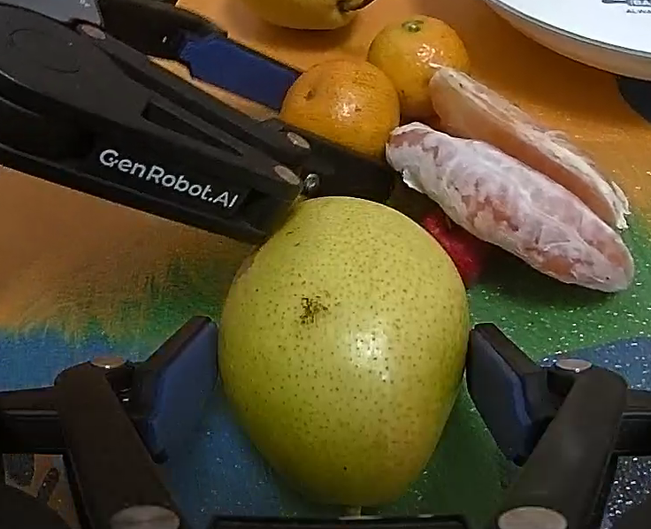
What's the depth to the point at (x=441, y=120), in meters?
~0.222 m
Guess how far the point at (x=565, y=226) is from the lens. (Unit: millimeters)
~169 mm
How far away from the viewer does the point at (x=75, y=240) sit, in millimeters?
~250 mm
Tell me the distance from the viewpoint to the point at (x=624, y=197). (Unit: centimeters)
~19.8 cm
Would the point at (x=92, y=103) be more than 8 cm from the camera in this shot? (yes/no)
yes
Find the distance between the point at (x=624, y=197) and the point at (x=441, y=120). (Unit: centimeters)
~6.8 cm
